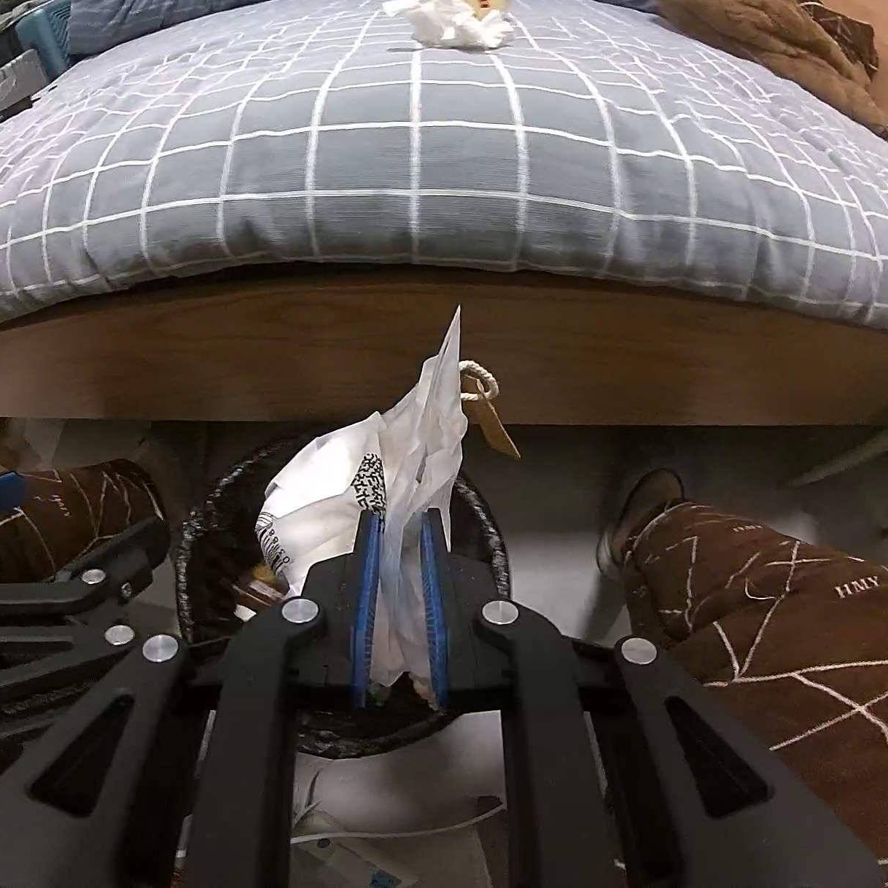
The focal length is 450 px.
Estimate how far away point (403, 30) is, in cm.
28.7
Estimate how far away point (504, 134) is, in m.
0.177
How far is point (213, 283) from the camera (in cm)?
25.9
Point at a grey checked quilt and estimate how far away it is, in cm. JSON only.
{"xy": [292, 129], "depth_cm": 18.7}
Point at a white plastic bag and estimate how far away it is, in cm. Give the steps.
Pixel: (394, 464)
Opposite edges: (275, 477), (449, 501)
Apparent size = sqrt((449 - 275)**2 + (501 - 477)**2) = 176 px
Physical size ~ 5.8 cm
Distance from the camera = focal length * physical size / apparent size = 450 * 5.8 / 176 = 14.8 cm
